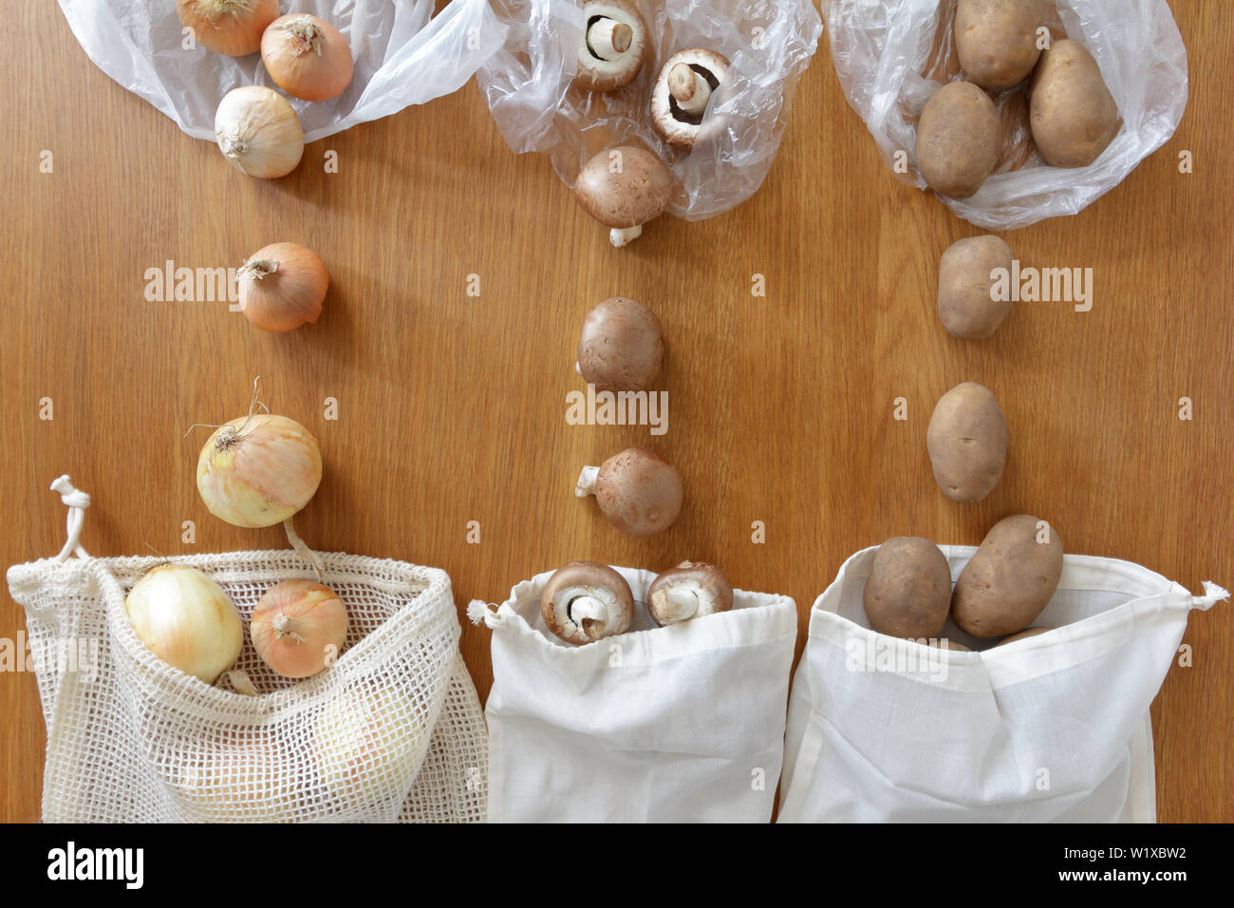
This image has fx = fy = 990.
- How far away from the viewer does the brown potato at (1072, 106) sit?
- The depth is 61 cm.
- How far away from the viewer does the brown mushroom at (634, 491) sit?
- The depth is 60 cm.
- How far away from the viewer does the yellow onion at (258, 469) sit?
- The depth is 60 cm.
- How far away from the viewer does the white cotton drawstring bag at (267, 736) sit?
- The depth is 62 cm.
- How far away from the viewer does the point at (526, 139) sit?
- The depth is 63 cm.
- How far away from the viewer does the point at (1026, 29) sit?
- The depth is 61 cm.
